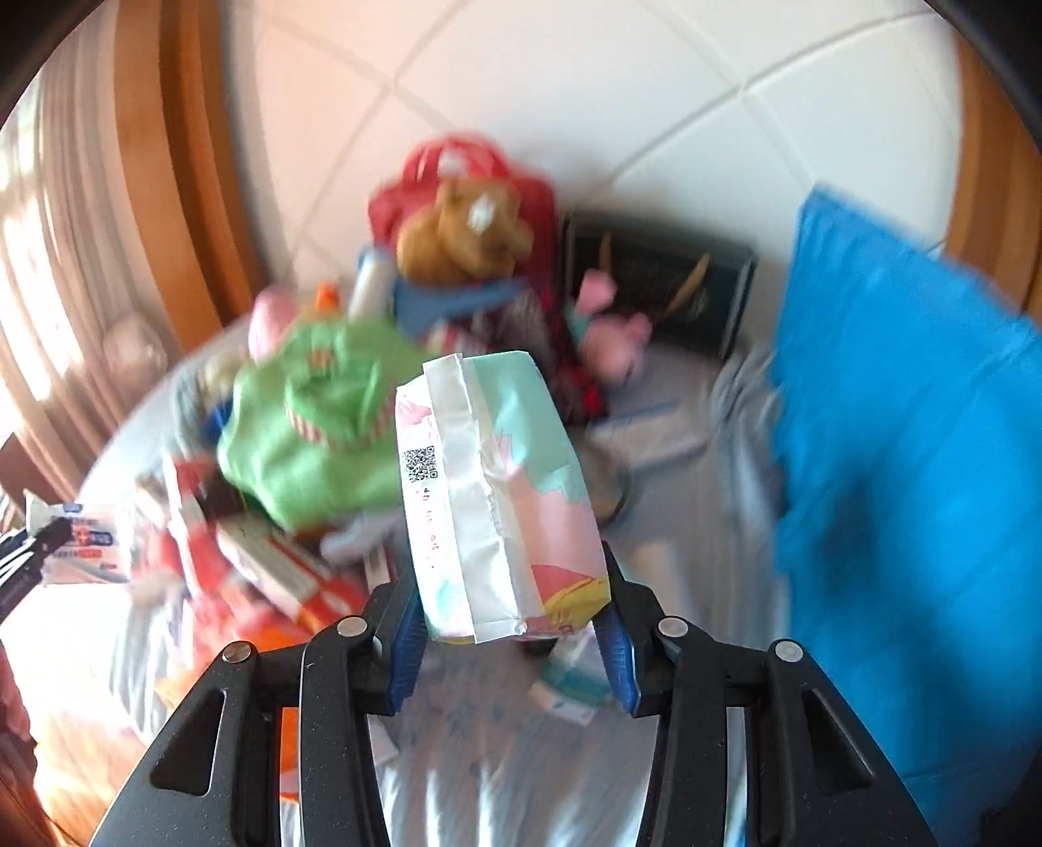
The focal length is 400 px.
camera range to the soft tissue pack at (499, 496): 88 mm
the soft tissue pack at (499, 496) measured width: 43 mm
